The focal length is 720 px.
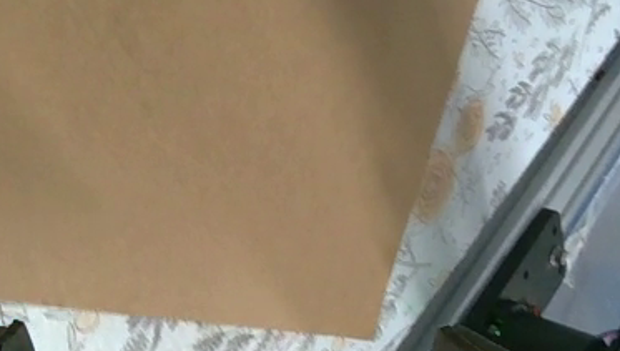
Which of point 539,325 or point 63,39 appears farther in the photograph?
point 539,325

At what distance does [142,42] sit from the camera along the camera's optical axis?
0.23 m

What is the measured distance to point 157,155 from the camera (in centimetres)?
23.8

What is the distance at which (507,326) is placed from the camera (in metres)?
0.43

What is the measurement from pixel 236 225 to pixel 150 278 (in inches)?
1.68

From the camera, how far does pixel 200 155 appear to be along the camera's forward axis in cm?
25.3

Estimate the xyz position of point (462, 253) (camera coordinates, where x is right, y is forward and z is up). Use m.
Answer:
(0.087, 0.422, -0.046)

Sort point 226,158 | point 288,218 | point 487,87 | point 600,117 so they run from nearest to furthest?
point 226,158, point 288,218, point 487,87, point 600,117

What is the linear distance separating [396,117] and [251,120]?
9.2 cm

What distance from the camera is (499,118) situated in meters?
0.42

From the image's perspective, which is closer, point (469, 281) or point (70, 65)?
point (70, 65)

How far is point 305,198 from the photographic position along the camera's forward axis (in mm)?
302

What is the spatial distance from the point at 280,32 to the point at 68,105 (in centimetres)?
9.1

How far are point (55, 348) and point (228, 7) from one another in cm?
12.9

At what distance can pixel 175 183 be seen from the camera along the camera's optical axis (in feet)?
0.81

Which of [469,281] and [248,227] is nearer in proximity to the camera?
[248,227]

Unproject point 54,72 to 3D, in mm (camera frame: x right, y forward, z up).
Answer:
(-74, 204, 30)

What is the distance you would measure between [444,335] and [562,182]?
382mm

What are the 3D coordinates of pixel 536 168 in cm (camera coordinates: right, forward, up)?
(14.2, 47.4, 0.3)

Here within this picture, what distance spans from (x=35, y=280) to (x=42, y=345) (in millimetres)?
24

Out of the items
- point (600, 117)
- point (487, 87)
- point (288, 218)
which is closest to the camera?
point (288, 218)

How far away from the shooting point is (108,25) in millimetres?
215

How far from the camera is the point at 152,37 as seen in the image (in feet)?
0.75
